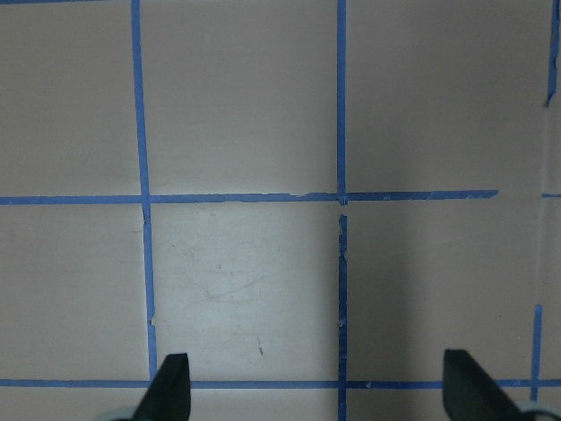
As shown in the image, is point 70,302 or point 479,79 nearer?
point 479,79

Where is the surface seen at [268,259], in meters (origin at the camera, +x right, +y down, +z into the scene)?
(-0.015, 0.061, 0.515)

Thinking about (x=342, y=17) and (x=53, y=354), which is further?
(x=53, y=354)

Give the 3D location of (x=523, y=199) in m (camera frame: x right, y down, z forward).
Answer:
(0.292, -0.013, 0.497)

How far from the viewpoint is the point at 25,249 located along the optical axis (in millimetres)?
522

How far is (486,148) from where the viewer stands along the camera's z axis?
0.493 meters

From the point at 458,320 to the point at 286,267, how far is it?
0.734ft

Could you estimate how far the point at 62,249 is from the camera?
0.521 meters

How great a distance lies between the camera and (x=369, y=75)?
0.488 m

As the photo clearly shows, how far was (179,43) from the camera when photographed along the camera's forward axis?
0.490 m

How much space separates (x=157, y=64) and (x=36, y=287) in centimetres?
31.9

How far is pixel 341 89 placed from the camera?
490 mm

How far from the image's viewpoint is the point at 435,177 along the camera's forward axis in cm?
49.8

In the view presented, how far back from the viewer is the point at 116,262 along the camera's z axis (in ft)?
1.708

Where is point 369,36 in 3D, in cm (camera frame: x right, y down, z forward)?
(10.4, -20.3, 48.3)

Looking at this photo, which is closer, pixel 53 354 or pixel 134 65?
pixel 134 65

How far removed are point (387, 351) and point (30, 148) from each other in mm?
509

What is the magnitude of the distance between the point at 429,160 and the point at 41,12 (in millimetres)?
493

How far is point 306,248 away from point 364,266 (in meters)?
0.075

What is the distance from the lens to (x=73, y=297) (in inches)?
20.76

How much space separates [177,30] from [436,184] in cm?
35.7
